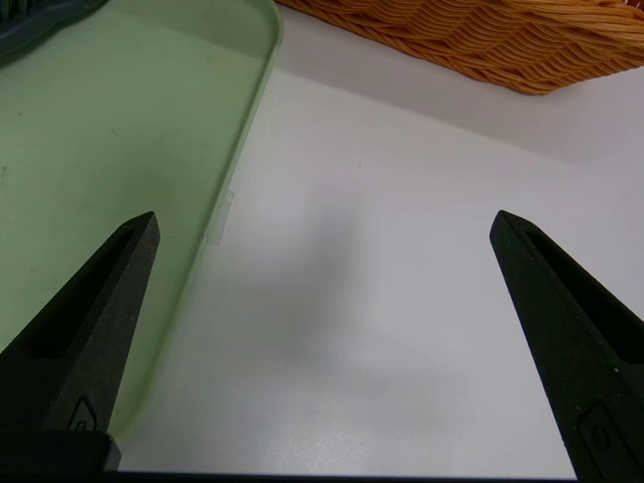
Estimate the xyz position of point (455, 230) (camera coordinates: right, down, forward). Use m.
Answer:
(0.074, -0.006, 0.251)

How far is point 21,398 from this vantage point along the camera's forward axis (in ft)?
0.191

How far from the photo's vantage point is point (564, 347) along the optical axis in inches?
3.39

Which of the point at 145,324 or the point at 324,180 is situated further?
the point at 324,180

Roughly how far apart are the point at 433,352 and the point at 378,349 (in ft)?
0.096

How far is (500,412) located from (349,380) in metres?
0.079

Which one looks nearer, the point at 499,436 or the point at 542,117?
the point at 499,436

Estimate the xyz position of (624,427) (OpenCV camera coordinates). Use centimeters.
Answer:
(4.6, 2.8, 7.0)

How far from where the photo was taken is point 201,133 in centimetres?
23.2

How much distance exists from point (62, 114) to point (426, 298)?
21.5 cm

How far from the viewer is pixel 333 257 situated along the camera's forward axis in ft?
0.753

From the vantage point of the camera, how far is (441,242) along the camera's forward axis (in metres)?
0.247

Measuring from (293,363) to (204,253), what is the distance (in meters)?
0.070

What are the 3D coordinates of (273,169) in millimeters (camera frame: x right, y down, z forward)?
(-27, -39, 237)

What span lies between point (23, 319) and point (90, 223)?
53mm

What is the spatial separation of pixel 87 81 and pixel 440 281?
220 mm

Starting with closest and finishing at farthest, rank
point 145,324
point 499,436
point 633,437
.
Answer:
point 633,437 < point 145,324 < point 499,436

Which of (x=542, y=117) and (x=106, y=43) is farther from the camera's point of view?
(x=542, y=117)

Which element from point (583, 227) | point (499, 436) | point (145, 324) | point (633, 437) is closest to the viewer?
point (633, 437)

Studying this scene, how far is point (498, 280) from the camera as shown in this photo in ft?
0.812

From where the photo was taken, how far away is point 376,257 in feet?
0.771

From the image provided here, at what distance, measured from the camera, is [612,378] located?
73 millimetres

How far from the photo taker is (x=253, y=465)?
191 mm
